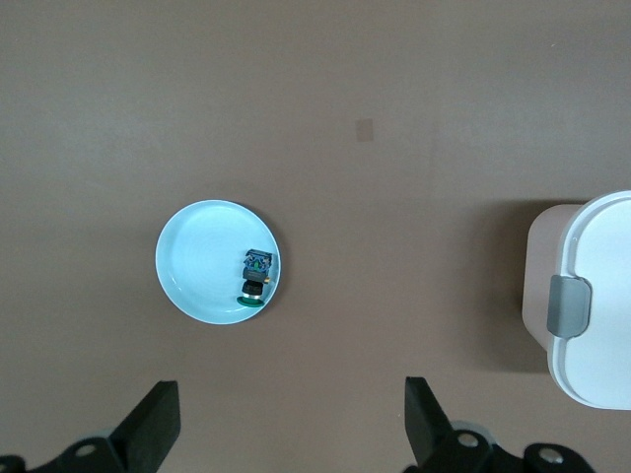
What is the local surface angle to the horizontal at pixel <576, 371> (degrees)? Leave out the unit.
2
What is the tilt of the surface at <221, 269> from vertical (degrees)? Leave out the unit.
90
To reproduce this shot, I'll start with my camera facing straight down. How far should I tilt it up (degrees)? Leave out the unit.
9
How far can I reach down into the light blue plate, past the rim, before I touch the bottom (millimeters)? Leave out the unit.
17
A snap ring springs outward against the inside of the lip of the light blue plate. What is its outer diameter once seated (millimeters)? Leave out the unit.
174
